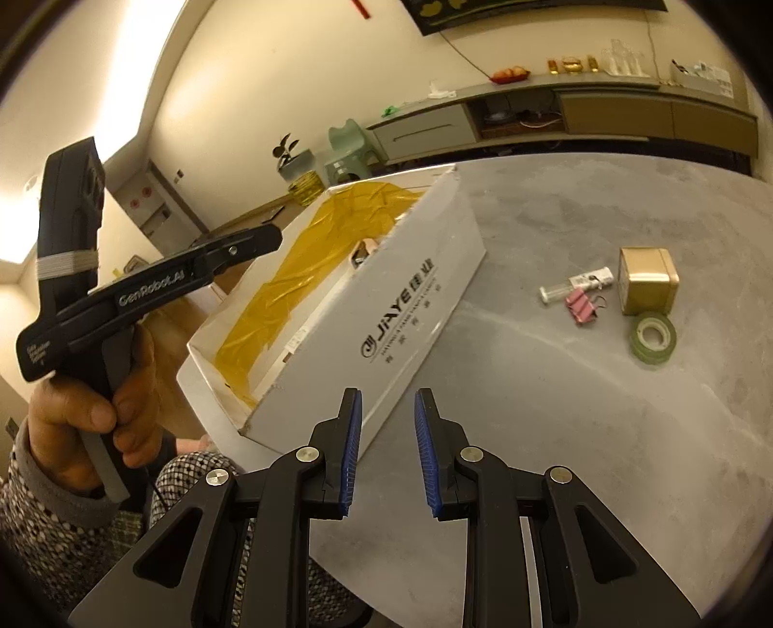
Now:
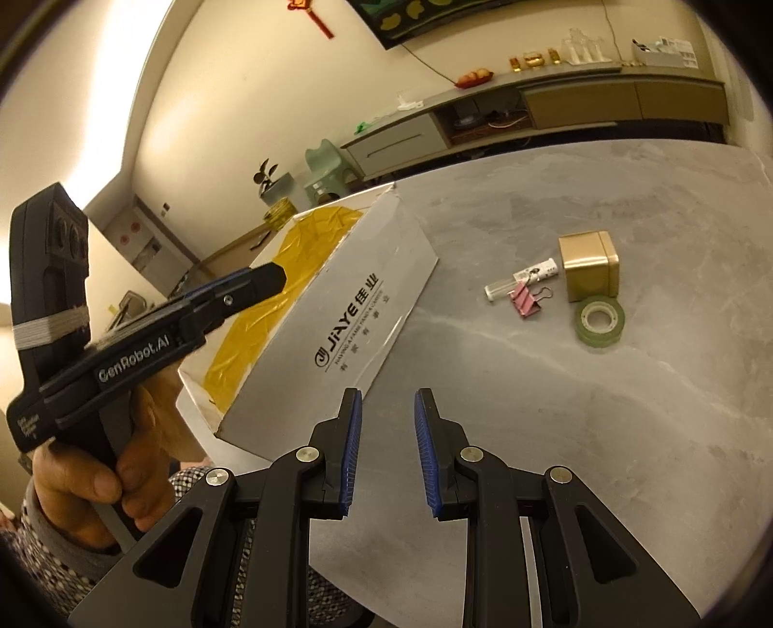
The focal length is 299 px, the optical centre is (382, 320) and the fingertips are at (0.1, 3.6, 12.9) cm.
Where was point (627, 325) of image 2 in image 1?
[677, 345]
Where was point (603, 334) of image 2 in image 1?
[657, 352]
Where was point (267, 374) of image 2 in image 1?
[309, 361]
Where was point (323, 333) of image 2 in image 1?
[373, 319]
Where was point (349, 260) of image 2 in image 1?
[408, 240]
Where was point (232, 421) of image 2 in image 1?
[259, 416]
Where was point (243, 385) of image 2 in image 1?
[278, 375]
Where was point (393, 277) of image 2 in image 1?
[446, 265]
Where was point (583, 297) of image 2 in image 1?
[638, 311]
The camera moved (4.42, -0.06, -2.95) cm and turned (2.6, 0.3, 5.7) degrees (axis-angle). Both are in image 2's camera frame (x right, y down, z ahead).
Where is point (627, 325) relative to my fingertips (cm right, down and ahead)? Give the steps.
In image 1: (677, 345)
Lens distortion: too large to triangulate
Depth ~ 19.1 cm
Right of the camera ~ 20.8 cm
Down from the camera ~ 0.4 cm
Offset = (right, down, depth) - fingertips = (20.8, 0.4, 19.1) - (0.1, 3.6, 12.9) = (20.7, -3.2, 6.2) cm
Is that point where the fingertips would close? no
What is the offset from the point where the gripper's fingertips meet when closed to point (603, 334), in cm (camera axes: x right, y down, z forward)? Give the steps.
In image 1: (657, 352)
Lens distortion: too large to triangulate
Depth ~ 19.4 cm
Right of the camera ~ 17.9 cm
Down from the camera ~ 1.1 cm
Offset = (right, down, depth) - fingertips = (17.9, 1.1, 19.4) - (0.1, 3.6, 12.9) = (17.8, -2.5, 6.5) cm
Is that point where the fingertips would close? no
